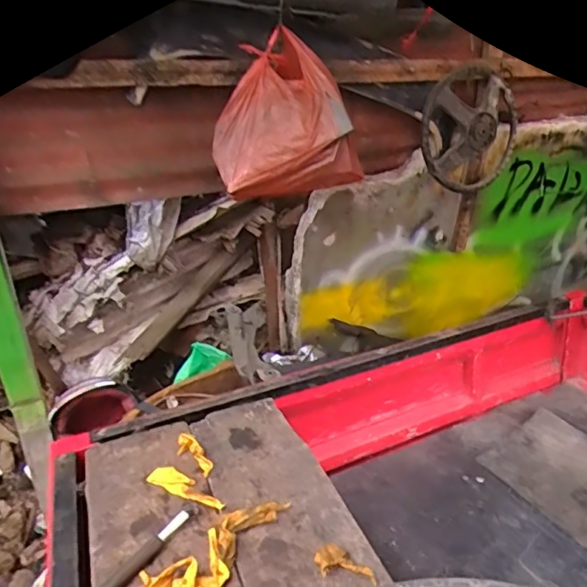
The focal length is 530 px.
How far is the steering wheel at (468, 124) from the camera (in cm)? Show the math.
Edge pixels: (470, 64), (470, 193)
Actual size ≈ 41.4 cm
Apparent size = 193 - 64 = 129 px
Distance from the camera = focal length · actual size / apparent size = 530 · 41.4 / 129 = 170.1 cm
